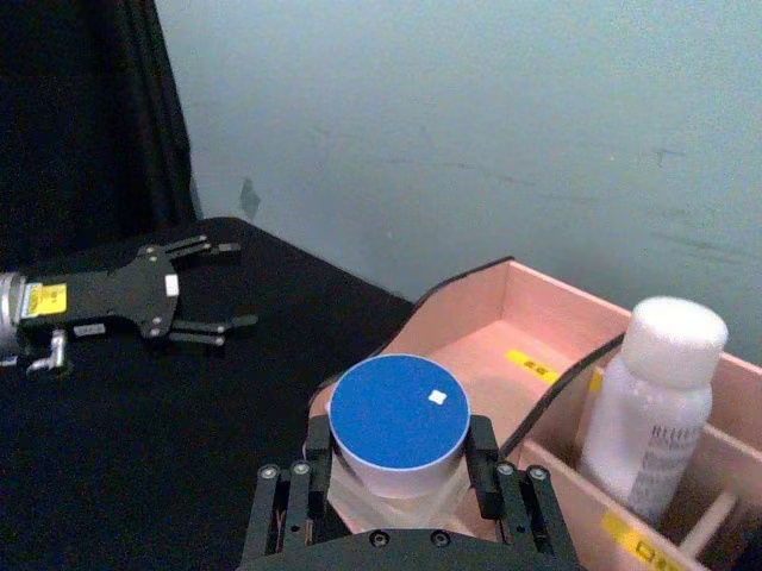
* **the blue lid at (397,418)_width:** 44 millimetres
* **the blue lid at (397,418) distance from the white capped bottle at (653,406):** 119 millimetres
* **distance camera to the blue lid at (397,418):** 151 millimetres
